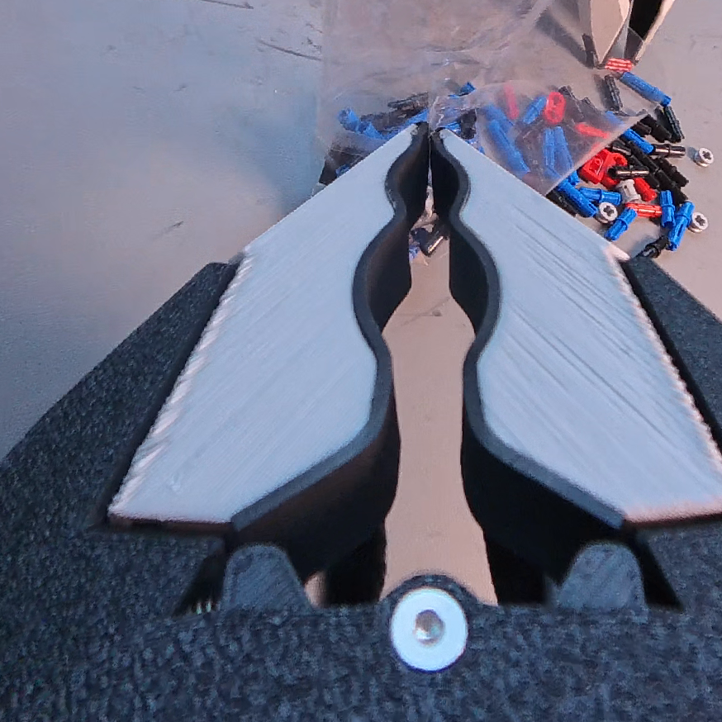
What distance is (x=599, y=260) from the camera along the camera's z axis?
9.3 cm

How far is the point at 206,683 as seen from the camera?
0.057 m

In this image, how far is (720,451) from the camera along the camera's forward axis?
7.0 cm

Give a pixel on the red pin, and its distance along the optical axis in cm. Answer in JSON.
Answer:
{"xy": [619, 66], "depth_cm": 24.7}

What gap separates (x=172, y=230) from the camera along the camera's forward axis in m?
0.188

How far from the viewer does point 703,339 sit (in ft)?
0.265

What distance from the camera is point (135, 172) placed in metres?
0.190

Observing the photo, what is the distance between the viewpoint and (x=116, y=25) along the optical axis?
0.200 m

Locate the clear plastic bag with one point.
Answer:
(441,26)

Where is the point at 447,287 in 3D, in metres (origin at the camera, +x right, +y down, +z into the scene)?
(0.028, -0.025, 0.207)

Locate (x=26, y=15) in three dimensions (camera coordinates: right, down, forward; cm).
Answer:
(-10.0, -10.5, 19.2)

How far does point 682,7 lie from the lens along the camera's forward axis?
0.930 ft
